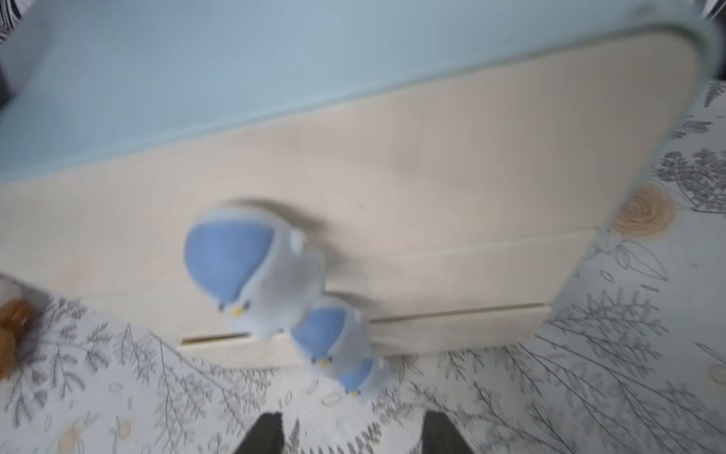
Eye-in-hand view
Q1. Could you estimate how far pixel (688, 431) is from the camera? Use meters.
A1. 0.153 m.

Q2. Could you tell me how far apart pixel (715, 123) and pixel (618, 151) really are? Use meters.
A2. 0.234 m.

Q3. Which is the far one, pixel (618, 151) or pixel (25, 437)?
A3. Pixel (25, 437).

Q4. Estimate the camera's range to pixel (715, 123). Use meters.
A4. 0.221 m.

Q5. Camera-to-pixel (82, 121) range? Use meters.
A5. 0.069 m.

